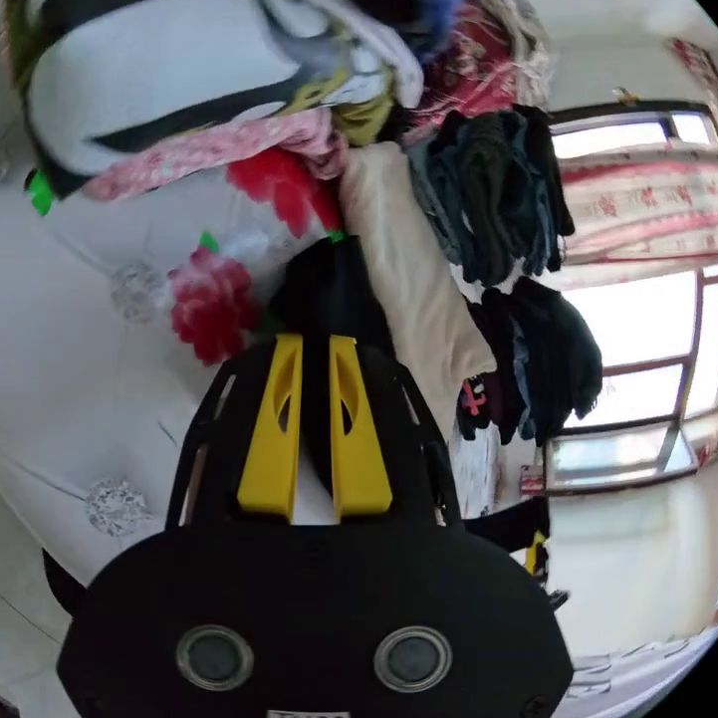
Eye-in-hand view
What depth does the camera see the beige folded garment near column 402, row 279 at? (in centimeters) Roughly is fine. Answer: 35
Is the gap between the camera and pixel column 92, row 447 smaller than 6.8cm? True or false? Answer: False
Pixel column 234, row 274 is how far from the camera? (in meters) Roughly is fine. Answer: 0.17
